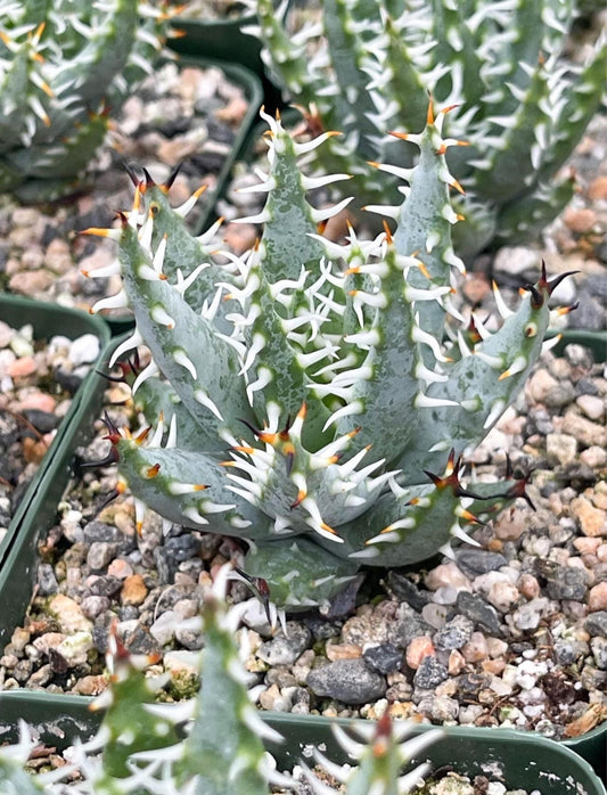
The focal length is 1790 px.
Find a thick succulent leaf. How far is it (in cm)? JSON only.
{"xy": [183, 343], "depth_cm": 29.1}
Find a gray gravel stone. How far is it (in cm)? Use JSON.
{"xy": [347, 681], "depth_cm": 30.4}
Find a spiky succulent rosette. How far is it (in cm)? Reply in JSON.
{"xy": [314, 378], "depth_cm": 30.2}
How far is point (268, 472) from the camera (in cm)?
28.0
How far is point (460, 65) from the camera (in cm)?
36.5
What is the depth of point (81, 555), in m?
0.339
